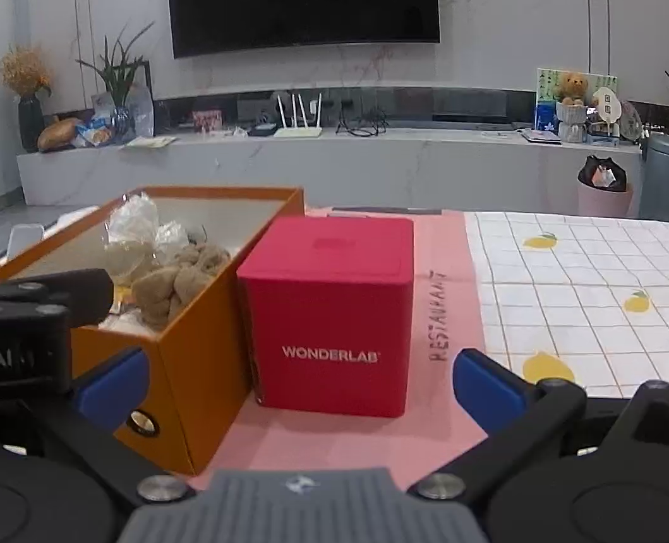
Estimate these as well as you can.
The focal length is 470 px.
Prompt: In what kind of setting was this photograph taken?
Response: It appears to have been taken in a living room.

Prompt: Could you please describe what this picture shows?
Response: A robotic gripper is positioned in front of a red lidded box and an open orange box on a covered surface, with a television and a long low cabinet in the background.

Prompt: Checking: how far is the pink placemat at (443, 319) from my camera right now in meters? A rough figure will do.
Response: 0.5 m

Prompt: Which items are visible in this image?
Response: Visible items include a red box, an open orange box, a lemon-print cloth, a television, a white router, potted or vased plants, a teddy bear and a bin.

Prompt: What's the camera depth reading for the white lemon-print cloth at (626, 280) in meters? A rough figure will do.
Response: 0.5 m

